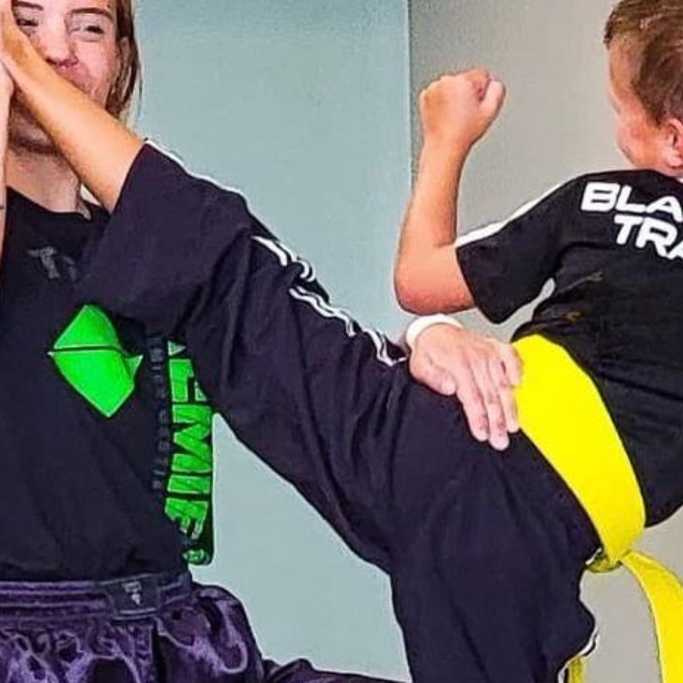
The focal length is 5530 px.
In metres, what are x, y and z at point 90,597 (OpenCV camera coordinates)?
(-0.21, 0.22, 4.68)

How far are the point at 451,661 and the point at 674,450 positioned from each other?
25 centimetres

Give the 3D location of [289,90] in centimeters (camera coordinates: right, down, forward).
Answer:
(-9, -43, 953)

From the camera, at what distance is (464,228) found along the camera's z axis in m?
8.67

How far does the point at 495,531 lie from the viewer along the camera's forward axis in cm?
449

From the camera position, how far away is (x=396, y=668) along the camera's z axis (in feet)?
31.4

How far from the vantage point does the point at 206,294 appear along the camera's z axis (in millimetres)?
4568

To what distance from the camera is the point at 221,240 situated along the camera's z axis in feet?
14.9

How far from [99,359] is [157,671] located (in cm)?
28

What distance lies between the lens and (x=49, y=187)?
192 inches

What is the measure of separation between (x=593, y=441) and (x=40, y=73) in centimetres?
55

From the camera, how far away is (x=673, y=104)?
467 centimetres

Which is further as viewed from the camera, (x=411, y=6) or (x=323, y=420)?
(x=411, y=6)

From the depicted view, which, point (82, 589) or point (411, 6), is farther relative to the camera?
point (411, 6)

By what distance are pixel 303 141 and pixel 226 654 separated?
4831 mm

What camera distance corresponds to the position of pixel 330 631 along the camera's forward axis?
955 cm

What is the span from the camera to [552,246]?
4820mm

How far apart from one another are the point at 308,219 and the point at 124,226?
5.04m

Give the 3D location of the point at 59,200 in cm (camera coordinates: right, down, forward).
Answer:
(-25, -12, 489)

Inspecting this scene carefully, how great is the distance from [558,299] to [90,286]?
16.7 inches
